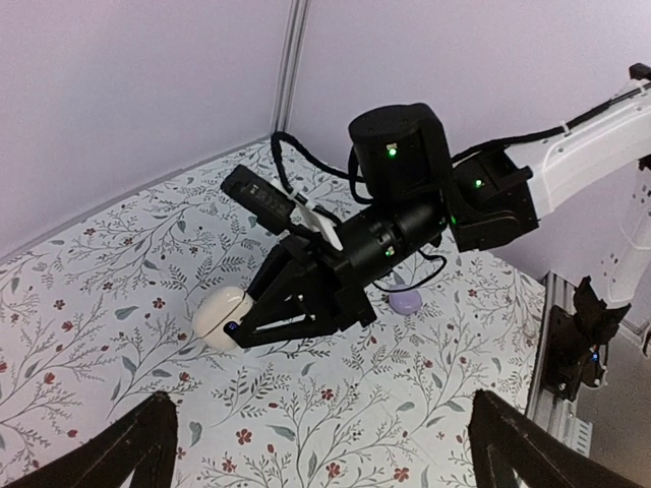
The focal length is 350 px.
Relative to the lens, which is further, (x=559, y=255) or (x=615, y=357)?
(x=559, y=255)

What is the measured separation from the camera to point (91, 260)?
0.424 m

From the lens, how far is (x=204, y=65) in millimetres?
571

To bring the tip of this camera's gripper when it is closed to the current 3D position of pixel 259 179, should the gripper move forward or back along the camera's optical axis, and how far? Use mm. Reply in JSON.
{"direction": "forward", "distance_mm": 141}

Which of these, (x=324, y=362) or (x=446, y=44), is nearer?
(x=324, y=362)

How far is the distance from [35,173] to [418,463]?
2.091 feet

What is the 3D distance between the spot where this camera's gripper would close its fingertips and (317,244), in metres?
0.176

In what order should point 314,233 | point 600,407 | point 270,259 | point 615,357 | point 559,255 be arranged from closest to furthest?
point 314,233
point 270,259
point 600,407
point 615,357
point 559,255

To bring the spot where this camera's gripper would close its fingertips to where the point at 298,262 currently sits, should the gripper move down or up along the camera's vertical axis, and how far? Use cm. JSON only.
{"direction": "up", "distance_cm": 3.5}

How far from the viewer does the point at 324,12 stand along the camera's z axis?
2.158ft

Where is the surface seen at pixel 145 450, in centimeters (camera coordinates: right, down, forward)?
(-4.7, 5.7, 7.3)

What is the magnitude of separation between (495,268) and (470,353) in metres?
0.227

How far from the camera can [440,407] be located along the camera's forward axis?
1.214ft

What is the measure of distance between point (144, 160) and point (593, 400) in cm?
87.5

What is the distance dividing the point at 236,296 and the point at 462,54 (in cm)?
58.8

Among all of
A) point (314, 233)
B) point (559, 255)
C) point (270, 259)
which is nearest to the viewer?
point (314, 233)

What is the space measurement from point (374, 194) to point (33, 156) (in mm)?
482

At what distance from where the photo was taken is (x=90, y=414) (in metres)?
0.274

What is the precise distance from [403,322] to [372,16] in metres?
0.592

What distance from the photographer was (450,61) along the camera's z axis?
57.1 centimetres

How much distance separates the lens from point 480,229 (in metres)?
0.258

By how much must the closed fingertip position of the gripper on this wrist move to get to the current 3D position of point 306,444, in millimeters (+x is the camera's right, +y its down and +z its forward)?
(-16, 158, 219)

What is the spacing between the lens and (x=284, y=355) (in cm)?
39.1

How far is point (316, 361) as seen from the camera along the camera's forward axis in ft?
1.287

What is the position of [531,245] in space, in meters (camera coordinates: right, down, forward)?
(0.435, 0.013, 0.634)

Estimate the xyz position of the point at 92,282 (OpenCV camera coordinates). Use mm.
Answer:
(-313, 58, 398)

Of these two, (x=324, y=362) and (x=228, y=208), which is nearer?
(x=324, y=362)
